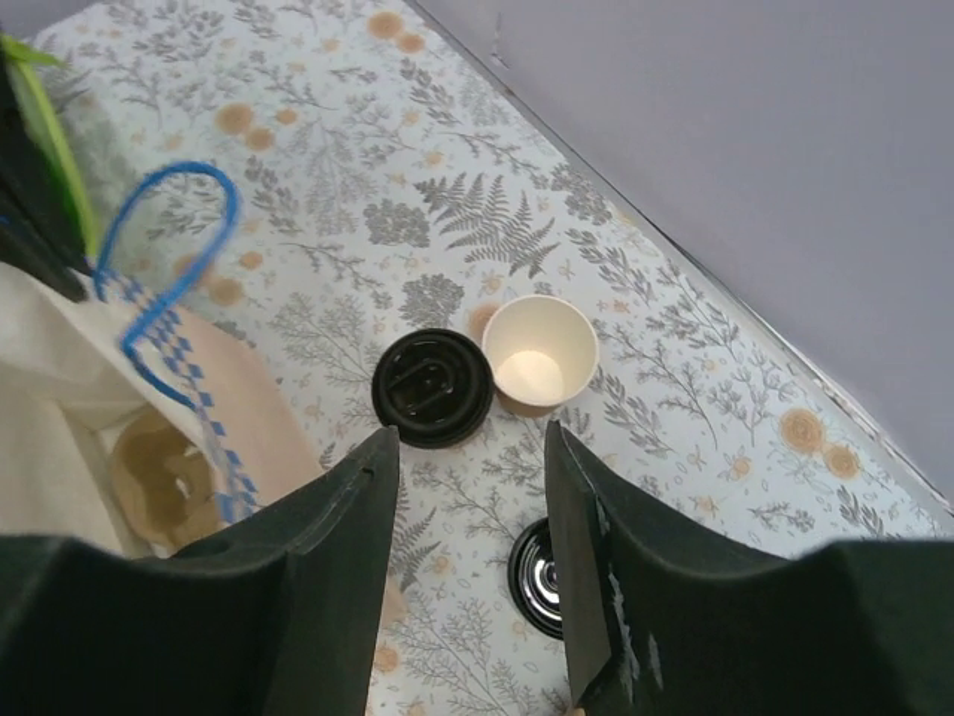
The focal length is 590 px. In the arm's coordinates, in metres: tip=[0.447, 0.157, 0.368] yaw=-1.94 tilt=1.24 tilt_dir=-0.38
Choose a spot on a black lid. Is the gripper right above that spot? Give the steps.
Black lid: pixel (433, 387)
Going straight down, the gripper lands at: (470, 543)
Error right in the picture ≈ -0.027 m
Error up in the picture ≈ 0.098 m
Picture right, in the arm's axes = (cos(yaw), sin(yaw)) = (cos(-1.94), sin(-1.94)) = (-0.361, -0.933)
Picture up, in the arm's axes = (-sin(yaw), cos(yaw)) = (0.933, -0.361)
Move = error right × picture right + error up × picture up = -0.027 × (-0.361, -0.933) + 0.098 × (0.933, -0.361) = (0.101, -0.010) m
New position = tip + move = (0.447, 0.157) + (0.101, -0.010) = (0.548, 0.147) m
Length of the move = √(0.101² + (-0.010)²) = 0.101 m
Lined up (within 0.02 m)? 0.101 ≥ 0.02, so no
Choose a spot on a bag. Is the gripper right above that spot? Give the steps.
Bag: pixel (151, 431)
Going straight down, the gripper lands at: (470, 543)
Error right in the picture ≈ -0.247 m
Error up in the picture ≈ 0.077 m
Picture right, in the arm's axes = (cos(yaw), sin(yaw)) = (cos(-1.94), sin(-1.94)) = (-0.361, -0.933)
Picture up, in the arm's axes = (-sin(yaw), cos(yaw)) = (0.933, -0.361)
Move = error right × picture right + error up × picture up = -0.247 × (-0.361, -0.933) + 0.077 × (0.933, -0.361) = (0.161, 0.203) m
New position = tip + move = (0.447, 0.157) + (0.161, 0.203) = (0.608, 0.360) m
Length of the move = √(0.161² + 0.203²) = 0.259 m
Lined up (within 0.02 m)? 0.259 ≥ 0.02, so no
